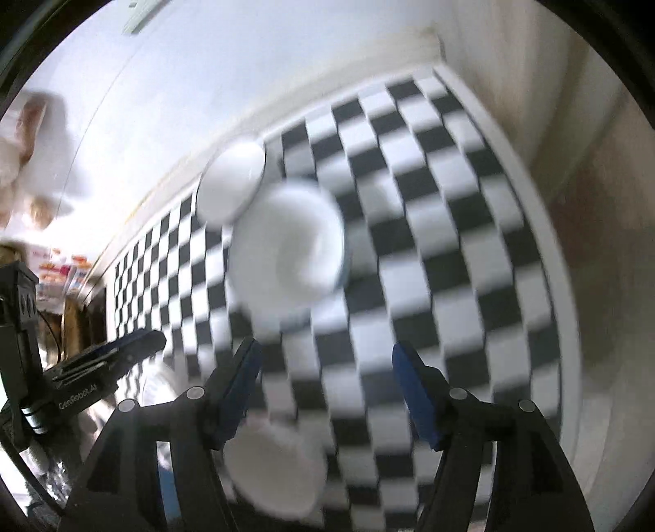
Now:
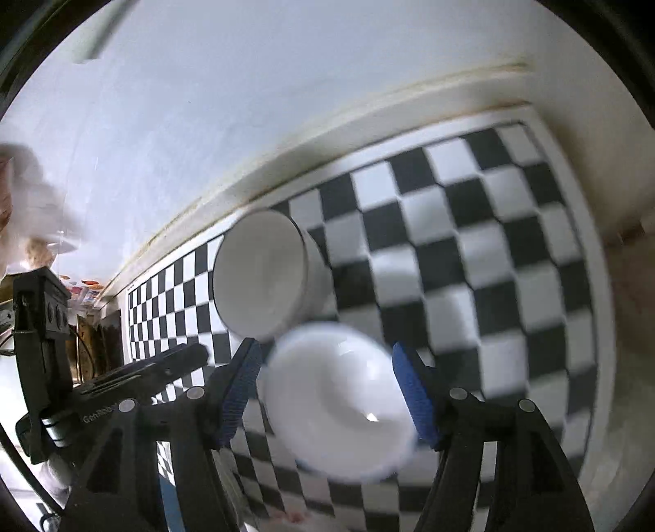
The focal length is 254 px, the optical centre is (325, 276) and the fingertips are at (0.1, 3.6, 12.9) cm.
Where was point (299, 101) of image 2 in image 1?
[267, 70]
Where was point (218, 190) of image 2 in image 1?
[203, 145]
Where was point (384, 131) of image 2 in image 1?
[329, 87]
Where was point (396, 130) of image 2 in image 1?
[338, 85]
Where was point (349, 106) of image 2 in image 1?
[303, 73]
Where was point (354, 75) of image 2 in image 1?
[306, 49]
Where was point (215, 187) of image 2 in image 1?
[199, 145]
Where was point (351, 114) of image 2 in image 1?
[305, 79]
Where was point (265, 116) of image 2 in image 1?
[243, 81]
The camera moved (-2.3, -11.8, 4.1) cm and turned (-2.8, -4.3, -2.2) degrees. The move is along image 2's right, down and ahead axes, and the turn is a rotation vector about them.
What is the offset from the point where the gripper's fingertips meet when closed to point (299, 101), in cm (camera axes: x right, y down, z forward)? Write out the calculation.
Same point in image 1: (267, 70)
Lens distortion: too large to triangulate
Estimated depth ≈ 17.9 cm
Right of the camera ≈ -2.3 cm
Down from the camera ≈ -15.0 cm
From the fingertips = (right, down, depth) − fingertips = (-2.3, -15.0, 17.9) − (0.1, 3.6, 12.9) = (-2.4, -18.6, 5.0) cm
Between the fingers? no
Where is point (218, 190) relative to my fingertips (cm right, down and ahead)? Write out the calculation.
Same point in image 1: (203, 145)
Lens distortion: too large to triangulate
Estimated depth ≈ 28.2 cm
Right of the camera ≈ -13.3 cm
Down from the camera ≈ -10.7 cm
From the fingertips = (right, down, depth) − fingertips = (-13.3, -10.7, 28.2) − (0.1, 3.6, 12.9) = (-13.4, -14.3, 15.3) cm
Between the fingers? no
